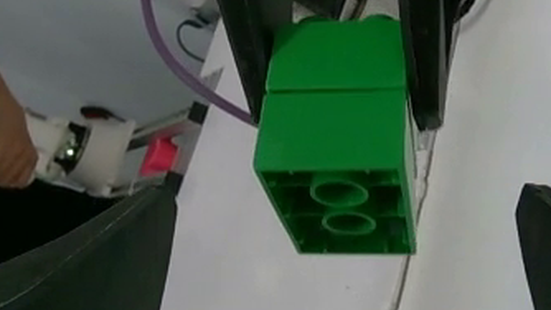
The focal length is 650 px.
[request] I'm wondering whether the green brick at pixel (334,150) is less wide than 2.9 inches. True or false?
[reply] true
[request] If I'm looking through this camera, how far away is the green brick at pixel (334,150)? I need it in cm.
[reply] approx. 13.4 centimeters
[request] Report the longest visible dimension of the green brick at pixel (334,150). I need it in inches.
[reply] approx. 2.3 inches
